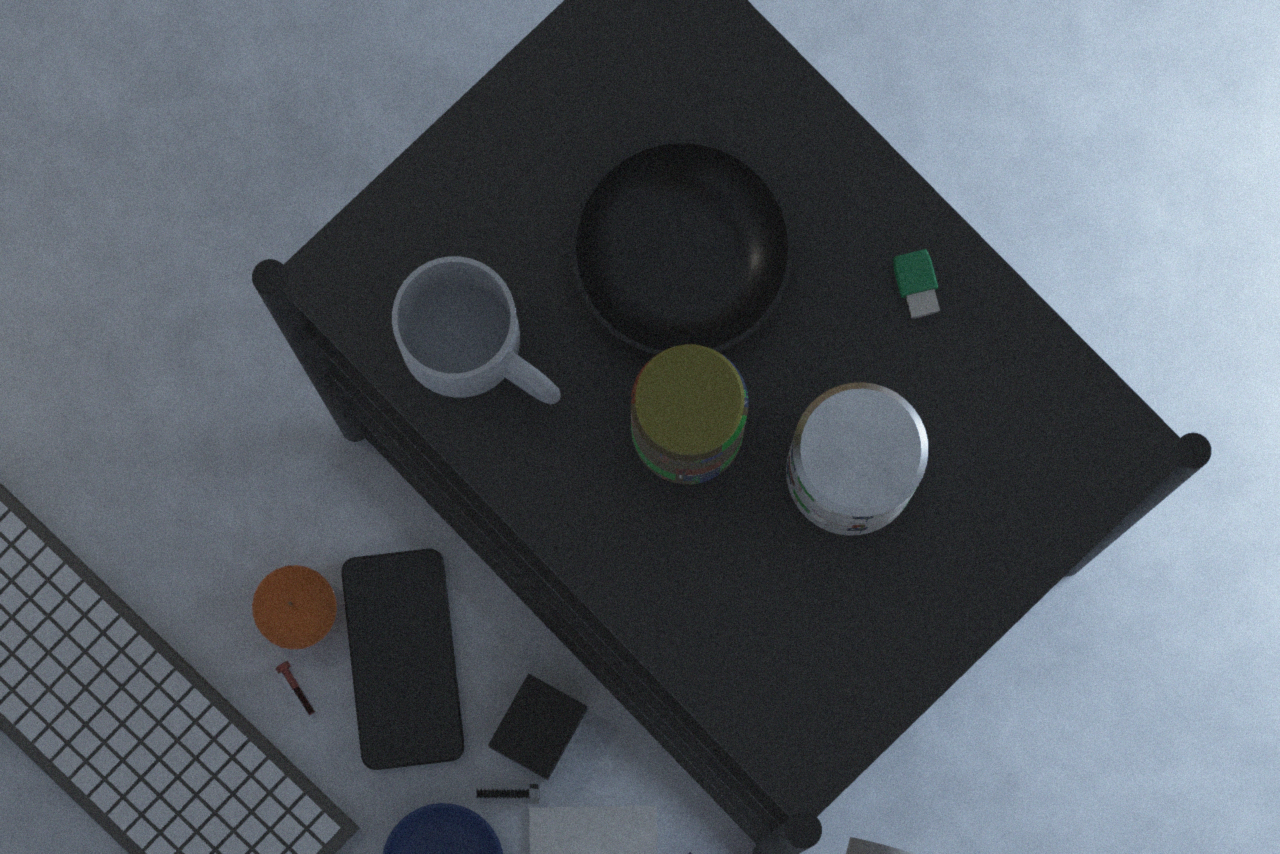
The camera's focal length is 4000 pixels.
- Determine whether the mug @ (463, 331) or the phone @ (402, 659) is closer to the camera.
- The mug.
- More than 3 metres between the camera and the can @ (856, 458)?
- No.
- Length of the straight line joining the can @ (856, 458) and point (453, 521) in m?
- 0.83 metres.
